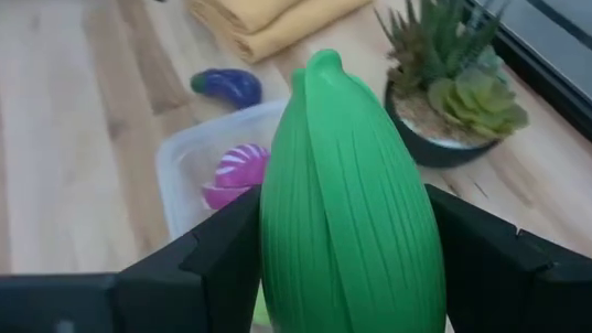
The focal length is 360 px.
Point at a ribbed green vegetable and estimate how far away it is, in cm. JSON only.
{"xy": [346, 211], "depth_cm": 7.5}
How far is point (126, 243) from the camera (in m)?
0.28
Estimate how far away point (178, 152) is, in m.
0.27
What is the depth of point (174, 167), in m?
0.27
